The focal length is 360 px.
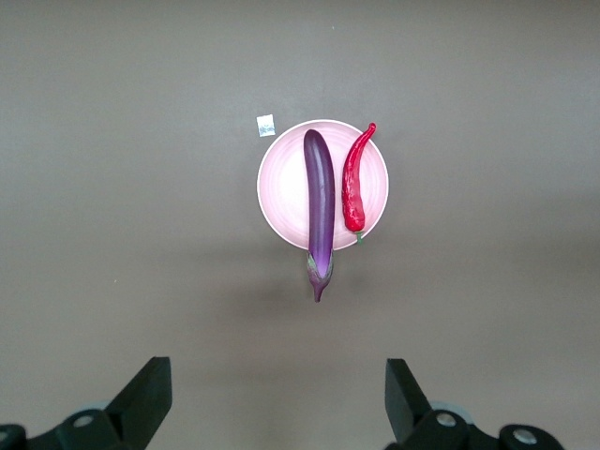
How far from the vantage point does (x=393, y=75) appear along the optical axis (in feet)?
1.791

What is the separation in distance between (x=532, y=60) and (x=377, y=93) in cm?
24.1

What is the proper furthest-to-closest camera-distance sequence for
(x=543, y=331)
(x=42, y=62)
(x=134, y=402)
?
(x=543, y=331) > (x=42, y=62) > (x=134, y=402)

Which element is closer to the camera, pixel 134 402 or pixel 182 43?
pixel 134 402

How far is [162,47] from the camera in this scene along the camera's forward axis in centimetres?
53.3

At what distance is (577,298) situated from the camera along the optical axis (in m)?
0.611

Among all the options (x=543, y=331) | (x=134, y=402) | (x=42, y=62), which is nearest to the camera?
(x=134, y=402)

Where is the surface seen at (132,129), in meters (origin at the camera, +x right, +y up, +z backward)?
(-0.260, 0.151, -0.551)

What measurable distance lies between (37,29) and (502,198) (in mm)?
748

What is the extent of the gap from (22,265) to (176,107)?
361mm

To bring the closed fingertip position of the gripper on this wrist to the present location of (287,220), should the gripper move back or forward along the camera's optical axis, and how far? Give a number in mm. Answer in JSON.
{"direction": "forward", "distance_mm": 403}

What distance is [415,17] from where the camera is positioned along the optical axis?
20.98 inches

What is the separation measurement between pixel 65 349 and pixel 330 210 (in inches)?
19.86

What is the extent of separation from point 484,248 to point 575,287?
6.90 inches

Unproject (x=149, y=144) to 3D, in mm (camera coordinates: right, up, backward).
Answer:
(-235, 129, -555)

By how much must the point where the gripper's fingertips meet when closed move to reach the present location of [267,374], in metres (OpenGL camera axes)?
(-0.050, -0.188, -0.459)

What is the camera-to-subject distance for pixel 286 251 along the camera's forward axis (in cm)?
58.9

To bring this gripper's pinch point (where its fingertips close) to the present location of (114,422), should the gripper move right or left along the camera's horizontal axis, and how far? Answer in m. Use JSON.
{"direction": "left", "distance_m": 0.047}

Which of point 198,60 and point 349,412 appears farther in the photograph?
point 349,412

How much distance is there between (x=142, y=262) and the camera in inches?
23.06

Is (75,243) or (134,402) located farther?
(75,243)

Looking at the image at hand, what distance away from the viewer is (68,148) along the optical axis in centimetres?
55.4

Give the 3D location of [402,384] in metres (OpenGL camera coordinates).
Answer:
(0.035, -0.055, -0.127)

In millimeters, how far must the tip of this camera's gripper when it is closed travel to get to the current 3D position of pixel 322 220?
370

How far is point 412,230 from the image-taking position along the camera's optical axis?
586 millimetres

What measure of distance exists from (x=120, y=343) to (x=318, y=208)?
40.7 cm

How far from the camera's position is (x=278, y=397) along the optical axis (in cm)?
63.1
